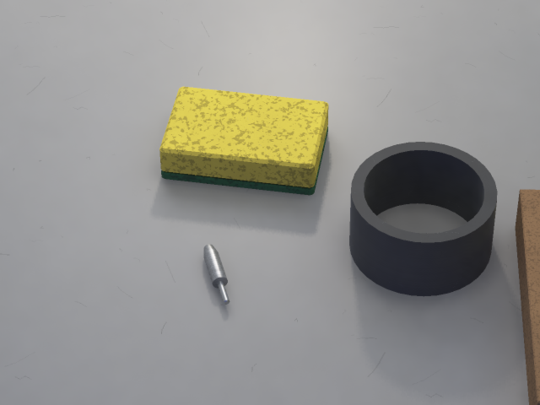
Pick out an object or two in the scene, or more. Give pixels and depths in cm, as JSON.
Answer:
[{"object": "sponge", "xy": [245, 140], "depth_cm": 120.1}]

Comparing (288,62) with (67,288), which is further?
(288,62)

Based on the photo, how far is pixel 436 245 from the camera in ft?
3.621

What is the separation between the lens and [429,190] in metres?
1.186

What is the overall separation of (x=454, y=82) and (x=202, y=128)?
0.640ft

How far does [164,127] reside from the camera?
1252mm

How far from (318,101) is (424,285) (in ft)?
0.556

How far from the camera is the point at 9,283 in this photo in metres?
1.147

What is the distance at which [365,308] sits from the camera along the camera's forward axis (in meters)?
1.128

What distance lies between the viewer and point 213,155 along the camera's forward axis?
119.2cm

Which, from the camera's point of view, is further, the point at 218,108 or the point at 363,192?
the point at 218,108

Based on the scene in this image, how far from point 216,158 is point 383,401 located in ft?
0.705

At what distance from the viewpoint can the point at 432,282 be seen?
112.6 centimetres

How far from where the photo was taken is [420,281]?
112.6 centimetres

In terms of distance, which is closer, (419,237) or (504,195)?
(419,237)

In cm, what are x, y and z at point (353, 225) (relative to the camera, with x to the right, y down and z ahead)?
(5.3, 1.5, 114.1)

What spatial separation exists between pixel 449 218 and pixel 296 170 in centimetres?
10.5

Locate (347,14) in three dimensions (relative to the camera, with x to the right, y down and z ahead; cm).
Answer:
(5.7, -14.0, 134.1)
